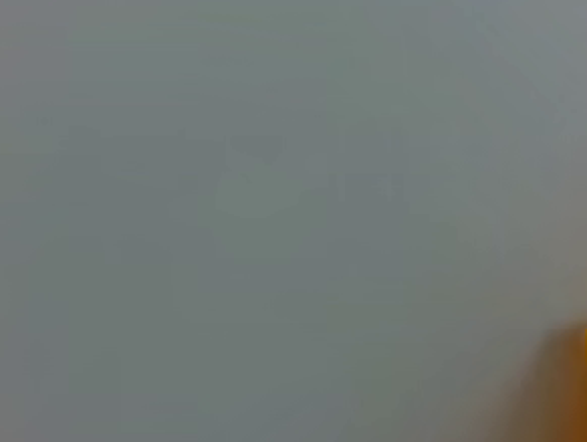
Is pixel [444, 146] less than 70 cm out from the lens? Yes
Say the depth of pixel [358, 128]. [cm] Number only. 32.3
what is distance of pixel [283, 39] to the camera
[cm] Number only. 29.8
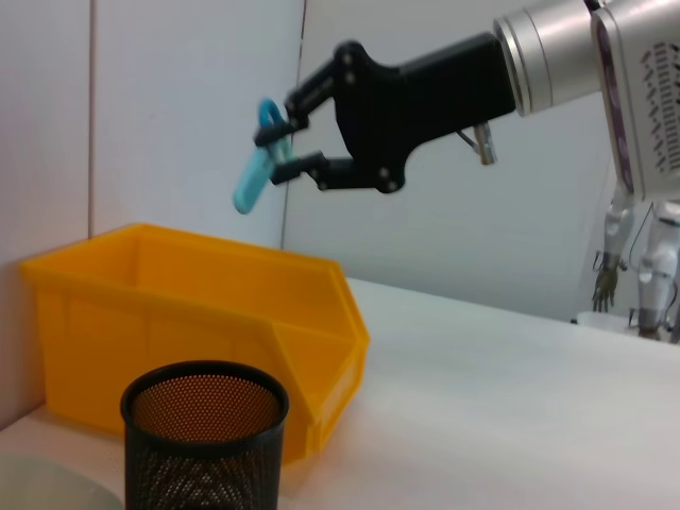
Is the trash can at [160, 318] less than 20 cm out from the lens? No
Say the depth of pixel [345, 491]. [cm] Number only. 43.5
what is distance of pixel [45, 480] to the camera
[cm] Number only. 34.1
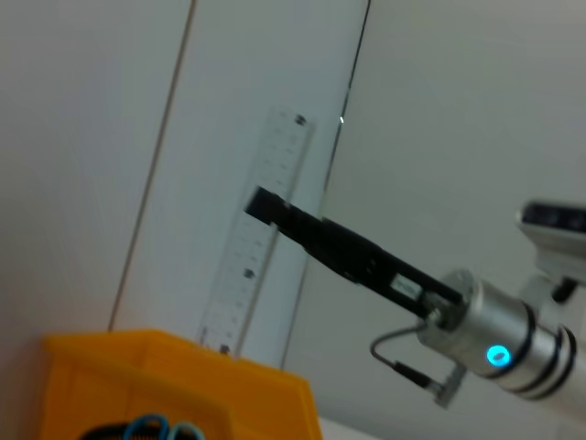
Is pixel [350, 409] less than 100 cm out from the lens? Yes
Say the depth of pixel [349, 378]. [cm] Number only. 86.3
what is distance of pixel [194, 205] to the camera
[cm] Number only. 60.9
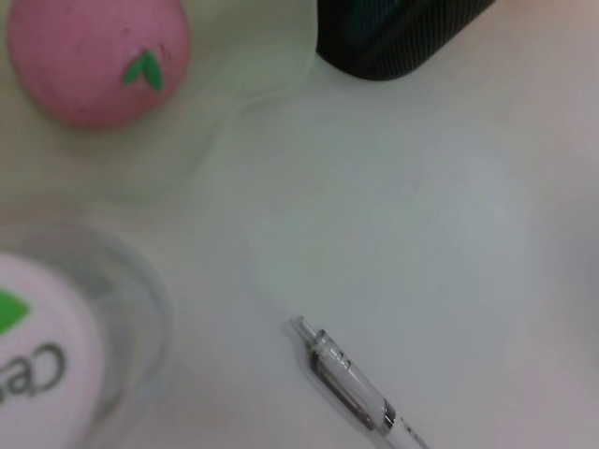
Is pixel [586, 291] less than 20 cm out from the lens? No
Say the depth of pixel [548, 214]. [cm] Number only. 30.6
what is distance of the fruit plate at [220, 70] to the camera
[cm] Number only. 24.1
